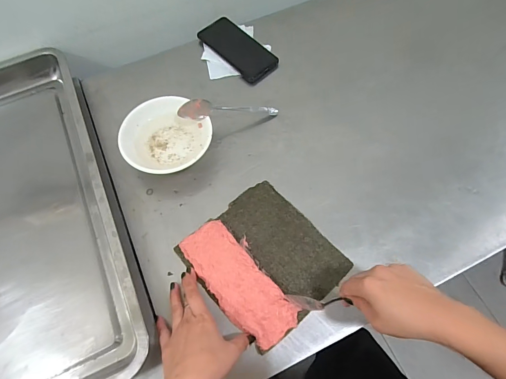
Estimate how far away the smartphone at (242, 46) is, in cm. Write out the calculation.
Opposite edges: (210, 24), (267, 75)
Actual size across the view: about 15.4 cm
Apparent size = sqrt((267 - 210)^2 + (75 - 24)^2) = 76 px
Focal length: about 330 px
Depth = focal length * actual size / apparent size = 330 * 15.4 / 76 = 66.9 cm
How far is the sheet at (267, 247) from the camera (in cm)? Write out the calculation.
Opposite edges: (209, 220), (304, 317)
Actual size across the view: about 19.7 cm
Apparent size = sqrt((304 - 209)^2 + (317 - 220)^2) = 136 px
Depth = focal length * actual size / apparent size = 330 * 19.7 / 136 = 47.8 cm
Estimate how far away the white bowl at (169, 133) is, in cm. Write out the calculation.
Opposite edges: (117, 135), (212, 134)
Actual size across the view: about 15.5 cm
Apparent size = sqrt((212 - 117)^2 + (135 - 134)^2) = 95 px
Depth = focal length * actual size / apparent size = 330 * 15.5 / 95 = 53.8 cm
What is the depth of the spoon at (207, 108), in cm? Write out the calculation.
Opposite edges: (177, 110), (278, 110)
Actual size across the view: about 17.2 cm
Apparent size = 278 - 177 = 101 px
Depth = focal length * actual size / apparent size = 330 * 17.2 / 101 = 56.2 cm
